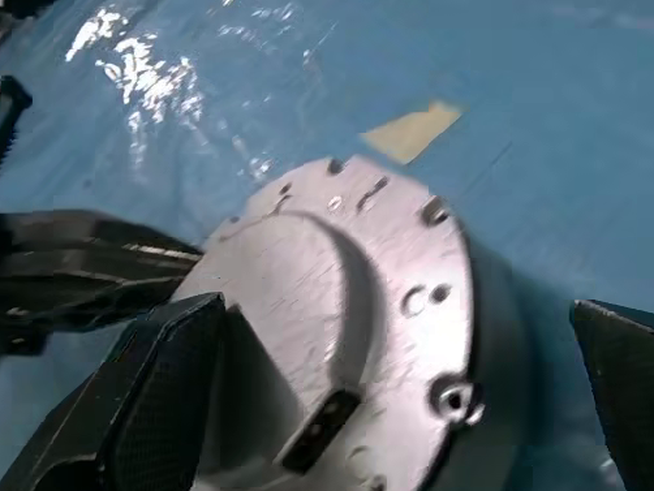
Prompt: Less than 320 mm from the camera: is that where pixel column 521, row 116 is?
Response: yes

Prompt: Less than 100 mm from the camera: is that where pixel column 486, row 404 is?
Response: yes

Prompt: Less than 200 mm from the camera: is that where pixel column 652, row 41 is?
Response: yes

